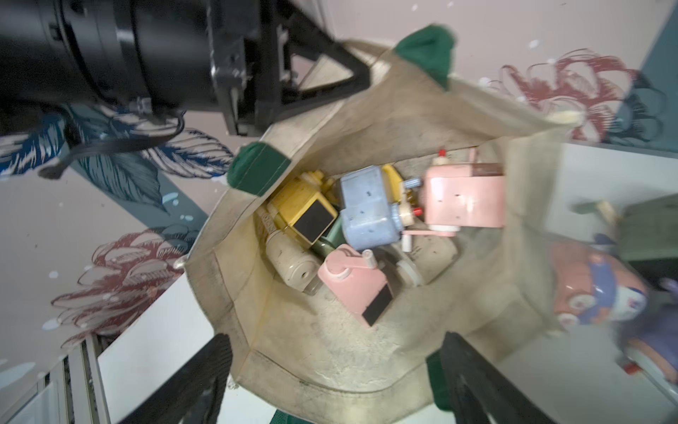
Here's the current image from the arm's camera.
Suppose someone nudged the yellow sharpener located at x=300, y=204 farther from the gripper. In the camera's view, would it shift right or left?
left
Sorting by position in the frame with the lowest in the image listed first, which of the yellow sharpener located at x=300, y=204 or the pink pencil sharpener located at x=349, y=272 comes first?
the pink pencil sharpener
